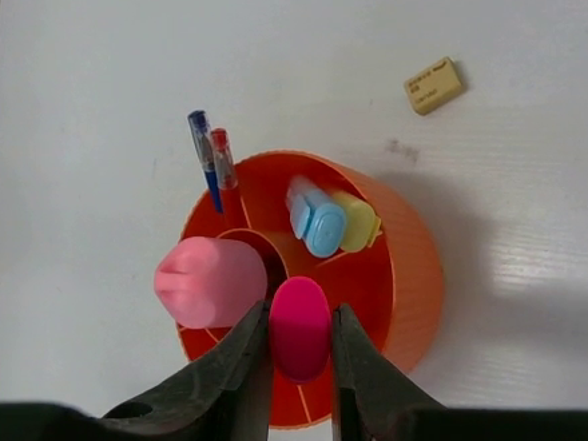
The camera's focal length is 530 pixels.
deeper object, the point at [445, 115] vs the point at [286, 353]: The point at [445, 115].
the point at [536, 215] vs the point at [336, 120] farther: The point at [336, 120].
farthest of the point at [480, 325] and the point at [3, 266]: The point at [3, 266].
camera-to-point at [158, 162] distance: 48 cm.
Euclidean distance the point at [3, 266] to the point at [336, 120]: 46 cm.
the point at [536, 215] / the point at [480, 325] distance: 7 cm.
